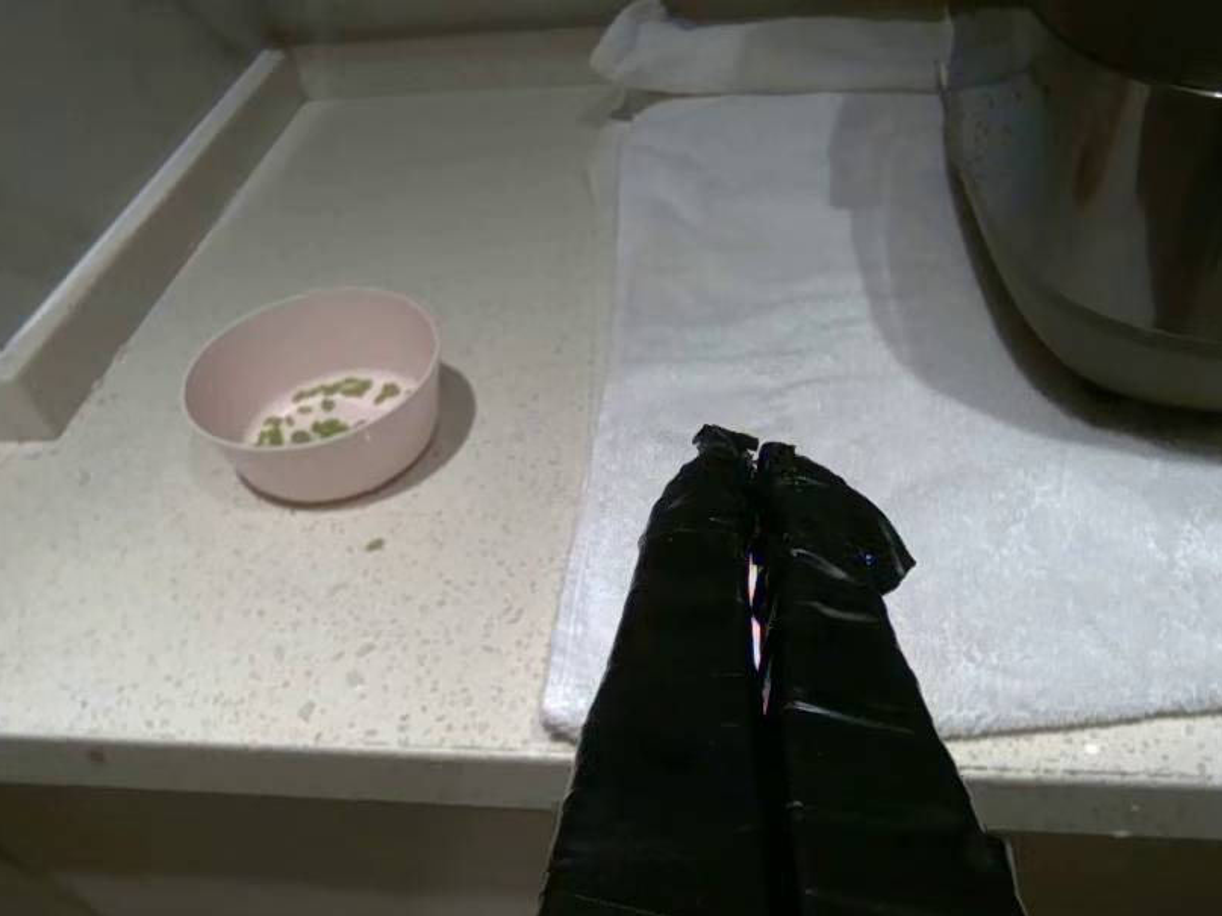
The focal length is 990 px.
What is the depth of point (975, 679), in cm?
35.6
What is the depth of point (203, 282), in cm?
60.9
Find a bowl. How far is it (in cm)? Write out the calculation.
Position in the image: (315, 380)
Edge pixels: (182, 395), (438, 395)
Size in pixels = 438 - 182 = 256 px
Real size ≈ 12.2 cm
Depth = focal length · real size / size in pixels = 990 · 12.2 / 256 = 47.2 cm
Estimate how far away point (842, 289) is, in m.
0.526
